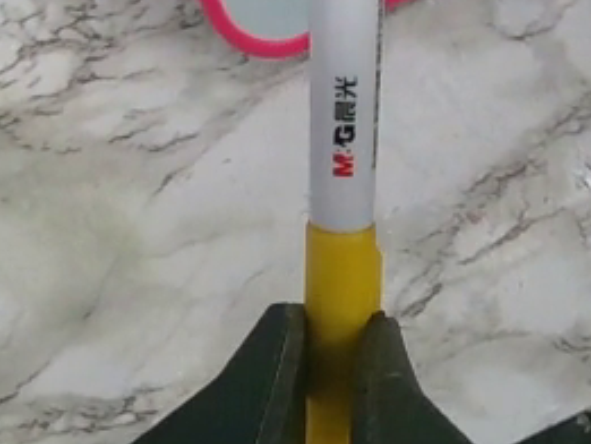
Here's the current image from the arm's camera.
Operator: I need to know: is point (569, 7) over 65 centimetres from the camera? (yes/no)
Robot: no
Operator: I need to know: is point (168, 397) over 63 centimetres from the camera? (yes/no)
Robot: no
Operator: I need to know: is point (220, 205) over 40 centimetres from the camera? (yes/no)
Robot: no
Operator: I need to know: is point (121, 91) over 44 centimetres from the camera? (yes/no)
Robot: no
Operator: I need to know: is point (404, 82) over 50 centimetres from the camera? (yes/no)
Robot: no
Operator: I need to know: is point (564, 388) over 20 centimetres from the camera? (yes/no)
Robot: yes
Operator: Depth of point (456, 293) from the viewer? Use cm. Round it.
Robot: 33 centimetres
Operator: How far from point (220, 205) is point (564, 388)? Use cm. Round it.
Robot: 15 centimetres
